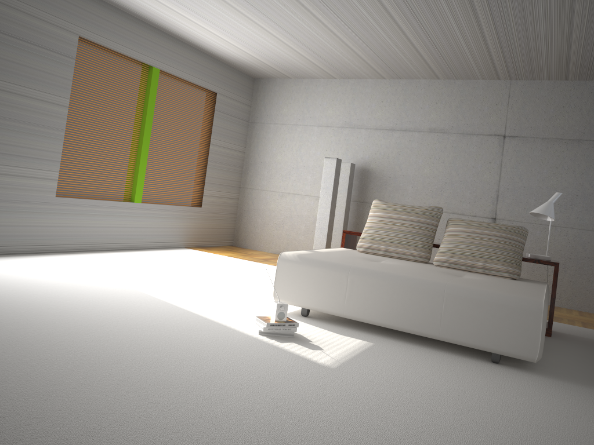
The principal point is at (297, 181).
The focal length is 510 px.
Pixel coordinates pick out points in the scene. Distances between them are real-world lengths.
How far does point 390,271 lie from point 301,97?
5458 mm

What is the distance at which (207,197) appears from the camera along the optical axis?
862cm

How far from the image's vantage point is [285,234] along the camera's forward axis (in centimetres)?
899

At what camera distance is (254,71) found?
9037 mm

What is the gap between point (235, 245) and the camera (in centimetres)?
942

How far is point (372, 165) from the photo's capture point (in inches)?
330

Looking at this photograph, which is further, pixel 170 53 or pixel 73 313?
pixel 170 53

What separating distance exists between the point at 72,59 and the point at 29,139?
1.09 meters

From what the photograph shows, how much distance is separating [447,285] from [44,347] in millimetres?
2742

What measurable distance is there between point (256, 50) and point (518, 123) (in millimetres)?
3994

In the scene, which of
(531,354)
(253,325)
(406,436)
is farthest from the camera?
(253,325)

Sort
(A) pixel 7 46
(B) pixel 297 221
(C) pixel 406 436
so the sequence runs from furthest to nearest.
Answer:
(B) pixel 297 221 > (A) pixel 7 46 > (C) pixel 406 436

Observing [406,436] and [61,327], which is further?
[61,327]

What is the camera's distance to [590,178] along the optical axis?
274 inches

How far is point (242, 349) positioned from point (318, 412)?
0.95 metres

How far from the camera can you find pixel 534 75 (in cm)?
717

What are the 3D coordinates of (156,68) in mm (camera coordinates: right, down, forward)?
(-1996, -1604, 7278)

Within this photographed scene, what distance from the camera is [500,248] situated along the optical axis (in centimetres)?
488

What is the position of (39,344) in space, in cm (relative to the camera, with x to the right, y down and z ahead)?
(-145, 92, 289)

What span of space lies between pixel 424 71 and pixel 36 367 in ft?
21.5

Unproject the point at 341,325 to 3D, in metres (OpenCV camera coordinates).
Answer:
(0.37, 1.21, 4.27)

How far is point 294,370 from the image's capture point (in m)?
3.01

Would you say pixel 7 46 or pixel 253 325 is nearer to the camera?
pixel 253 325
